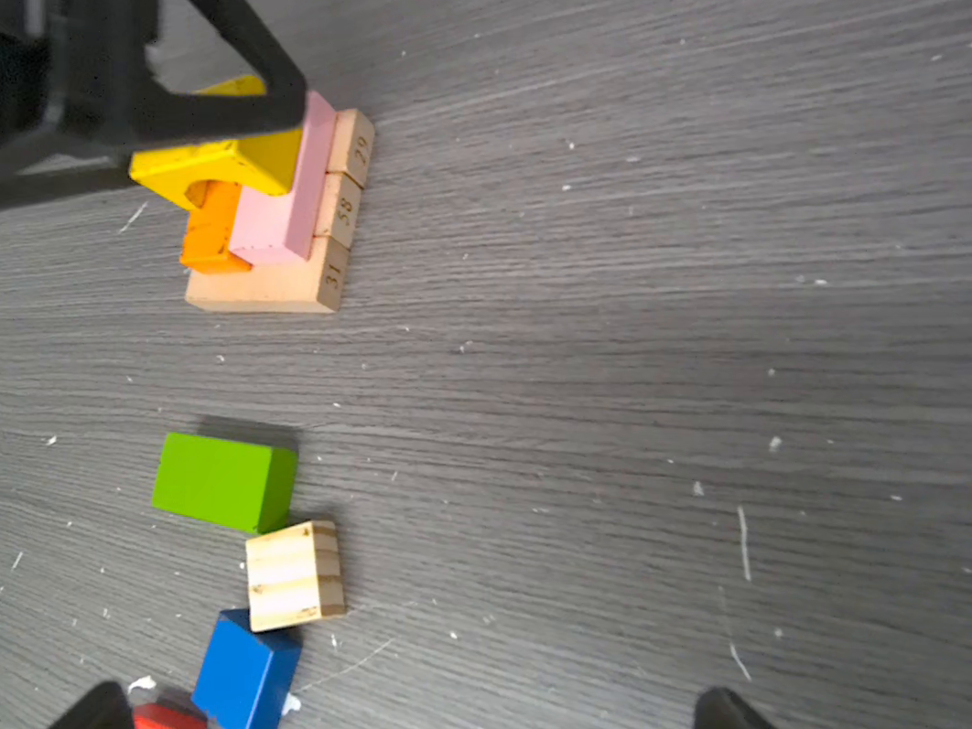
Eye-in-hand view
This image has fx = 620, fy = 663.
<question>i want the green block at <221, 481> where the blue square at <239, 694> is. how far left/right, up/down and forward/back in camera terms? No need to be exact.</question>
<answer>1 centimeter to the right, 6 centimeters down, 3 centimeters back</answer>
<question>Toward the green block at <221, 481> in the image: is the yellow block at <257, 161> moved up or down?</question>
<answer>down</answer>
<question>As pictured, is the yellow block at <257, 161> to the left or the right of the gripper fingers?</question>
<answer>left</answer>
